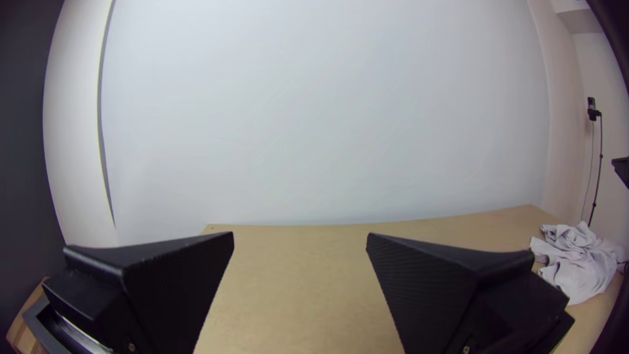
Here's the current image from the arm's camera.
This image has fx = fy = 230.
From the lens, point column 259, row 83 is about 509 mm away.
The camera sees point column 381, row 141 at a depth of 549 mm.
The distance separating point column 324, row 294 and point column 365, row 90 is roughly 466 mm.
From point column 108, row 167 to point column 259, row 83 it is 567 mm.
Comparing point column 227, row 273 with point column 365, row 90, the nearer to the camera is point column 227, row 273.
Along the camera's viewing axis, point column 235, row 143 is 542 mm out.
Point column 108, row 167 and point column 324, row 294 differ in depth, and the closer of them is point column 324, row 294.
